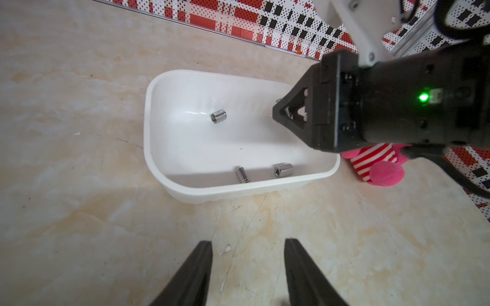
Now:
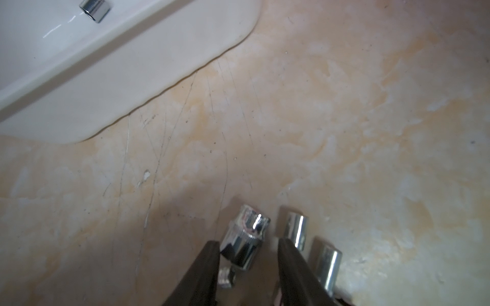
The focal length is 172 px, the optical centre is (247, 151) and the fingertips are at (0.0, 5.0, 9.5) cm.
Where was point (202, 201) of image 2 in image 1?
[262, 283]
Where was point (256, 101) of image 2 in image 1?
[300, 225]
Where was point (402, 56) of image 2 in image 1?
[365, 234]
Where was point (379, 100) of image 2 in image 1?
[356, 254]
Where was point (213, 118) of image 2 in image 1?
[275, 225]
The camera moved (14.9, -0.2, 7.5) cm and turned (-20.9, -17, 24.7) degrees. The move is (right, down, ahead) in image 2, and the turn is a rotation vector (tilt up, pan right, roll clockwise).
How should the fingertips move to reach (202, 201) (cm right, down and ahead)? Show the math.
Match in image 1: (262, 283)
Lens distortion: small
With the camera's turn undone = (262, 283) rotated by (20.9, 17, -24.7) degrees = (347, 186)
Shift in x = 347 - 202 = 145 px
Pixels from centre = 347 - 247 = 100 px
Depth = (focal length × move right - pixels from centre × move ahead) / shift = (172 × 14.9 - 100 × 7.5) / 145 = (2562.8 - 750) / 145 = 1812.8 / 145 = 12.5 cm
Right of the camera ≈ -3.3 cm
Down from the camera ≈ 3.4 cm
Offset = (right, down, depth) - fingertips = (-3.3, 3.4, 12.5) - (0.0, 5.0, 9.5) = (-3.3, -1.6, 3.0) cm
Would the fingertips close on that exact spot? no
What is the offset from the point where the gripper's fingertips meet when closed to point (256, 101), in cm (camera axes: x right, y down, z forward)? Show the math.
Match in image 1: (300, 225)
Lens distortion: small
With the camera's turn undone = (300, 225) rotated by (20.9, 17, -24.7) degrees = (373, 123)
Shift in x = 373 - 256 = 117 px
Pixels from centre = 373 - 247 = 126 px
Depth = (focal length × move right - pixels from centre × move ahead) / shift = (172 × 14.9 - 126 × 7.5) / 117 = (2562.8 - 945) / 117 = 1617.8 / 117 = 13.8 cm
Right of the camera ≈ 0.8 cm
Down from the camera ≈ -3.8 cm
Offset = (right, down, depth) - fingertips = (0.8, -3.8, 13.8) - (0.0, 5.0, 9.5) = (0.8, -8.8, 4.3) cm
Would the fingertips close on that exact spot? no
